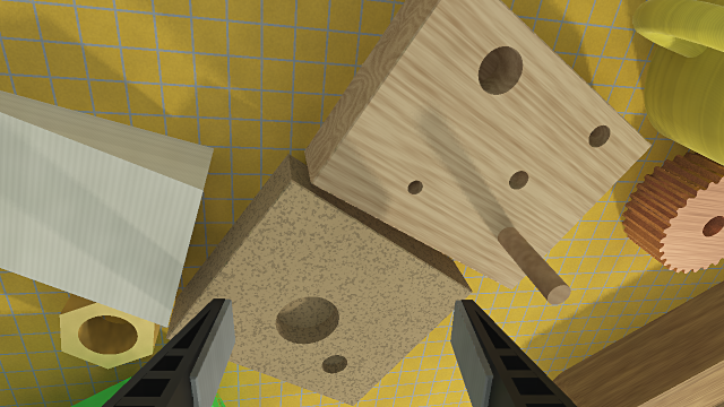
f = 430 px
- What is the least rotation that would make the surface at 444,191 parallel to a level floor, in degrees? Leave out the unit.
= 0
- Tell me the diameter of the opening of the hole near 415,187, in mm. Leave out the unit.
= 5
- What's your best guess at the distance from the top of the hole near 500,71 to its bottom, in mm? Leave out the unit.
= 16
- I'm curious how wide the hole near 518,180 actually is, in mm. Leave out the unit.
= 8
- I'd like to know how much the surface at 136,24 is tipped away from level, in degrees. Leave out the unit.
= 0
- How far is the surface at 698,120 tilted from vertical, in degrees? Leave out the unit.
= 2
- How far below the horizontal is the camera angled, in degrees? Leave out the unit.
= 58
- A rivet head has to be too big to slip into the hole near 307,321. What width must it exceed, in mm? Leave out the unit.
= 26
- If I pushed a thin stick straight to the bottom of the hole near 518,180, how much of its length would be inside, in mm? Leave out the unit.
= 6
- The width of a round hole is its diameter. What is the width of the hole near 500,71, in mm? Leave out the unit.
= 15
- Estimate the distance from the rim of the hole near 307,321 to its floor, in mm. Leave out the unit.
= 9
